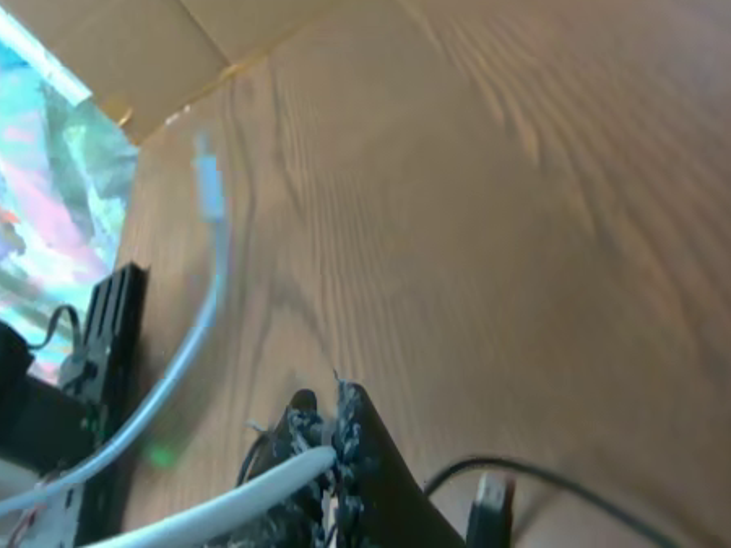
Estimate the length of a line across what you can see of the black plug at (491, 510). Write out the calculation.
Physical span: about 1.8 cm
Edges: (472, 509), (512, 512)
Span in pixels = sqrt((512 - 472)^2 + (512 - 509)^2) = 40 px
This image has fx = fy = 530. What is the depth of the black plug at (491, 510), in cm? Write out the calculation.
Distance from the camera = focal length * physical span / span in pixels = 530 * 1.8 / 40 = 23.9 cm
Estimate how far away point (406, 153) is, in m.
0.44
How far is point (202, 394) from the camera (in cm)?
40.7
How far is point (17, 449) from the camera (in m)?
0.37
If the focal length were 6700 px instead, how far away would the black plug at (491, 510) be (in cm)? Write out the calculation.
Distance from the camera = focal length * physical span / span in pixels = 6700 * 1.8 / 40 = 301.5 cm
